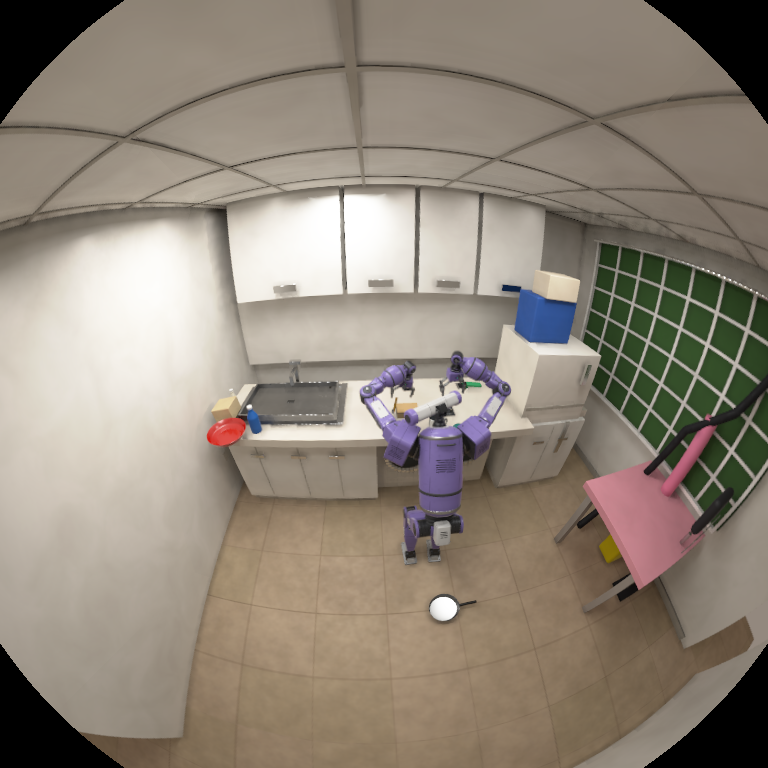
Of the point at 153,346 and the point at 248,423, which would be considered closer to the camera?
the point at 153,346

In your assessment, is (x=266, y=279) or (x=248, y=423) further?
(x=266, y=279)

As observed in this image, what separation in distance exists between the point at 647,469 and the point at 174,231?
398.1 centimetres

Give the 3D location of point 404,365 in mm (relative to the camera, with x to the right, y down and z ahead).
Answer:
(129, -117, 1758)

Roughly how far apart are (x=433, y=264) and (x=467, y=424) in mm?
1399

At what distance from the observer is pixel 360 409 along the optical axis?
2140 mm

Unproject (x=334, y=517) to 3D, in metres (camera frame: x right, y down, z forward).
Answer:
(-0.431, 1.164, 2.220)

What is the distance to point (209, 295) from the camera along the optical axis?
77.12 inches

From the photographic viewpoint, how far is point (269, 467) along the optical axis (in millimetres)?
2103

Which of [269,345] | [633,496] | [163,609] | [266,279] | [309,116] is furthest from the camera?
[269,345]

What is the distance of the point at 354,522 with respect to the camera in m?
2.182

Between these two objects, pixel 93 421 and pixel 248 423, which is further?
pixel 248 423

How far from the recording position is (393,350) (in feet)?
9.292

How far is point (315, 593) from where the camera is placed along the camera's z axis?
1.601m

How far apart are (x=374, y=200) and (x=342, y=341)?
4.570 ft

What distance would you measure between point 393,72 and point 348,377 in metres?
2.877

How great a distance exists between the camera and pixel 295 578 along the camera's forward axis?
1.693 m

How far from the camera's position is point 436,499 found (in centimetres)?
125.3

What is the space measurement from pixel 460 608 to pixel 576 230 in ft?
12.400

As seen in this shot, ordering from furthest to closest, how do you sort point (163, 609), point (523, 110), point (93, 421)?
point (163, 609), point (93, 421), point (523, 110)

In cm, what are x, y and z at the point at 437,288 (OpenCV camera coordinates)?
(45.0, -80.3, 222.8)

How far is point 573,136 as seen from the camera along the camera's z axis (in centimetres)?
47.5

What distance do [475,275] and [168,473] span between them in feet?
9.337
